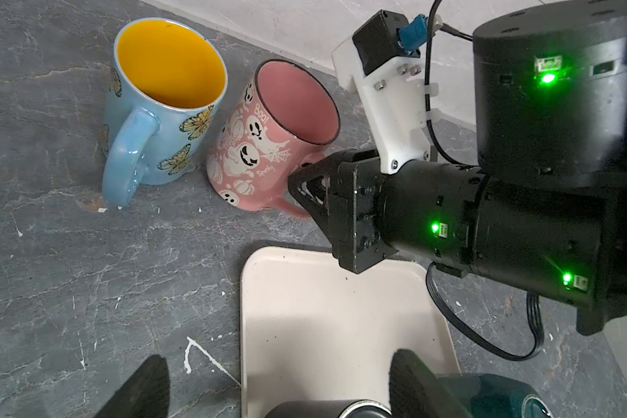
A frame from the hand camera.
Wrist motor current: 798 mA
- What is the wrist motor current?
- 798 mA
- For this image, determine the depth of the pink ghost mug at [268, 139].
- 27.3 centimetres
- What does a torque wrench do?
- It tightens a nut or bolt to a chosen torque.
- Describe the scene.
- A black robot arm with green lights reaches in from the right, its gripper at a patterned pink mug. A light blue mug with butterflies stands beside it, and a pale tray lies below. Dark gripper fingers and parts of other objects show along the bottom edge.
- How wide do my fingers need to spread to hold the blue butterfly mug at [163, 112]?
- 8.1 centimetres
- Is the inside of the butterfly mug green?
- No, the inside of the butterfly mug is yellow.
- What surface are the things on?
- They are on a grey, stone-look surface with pale veins.
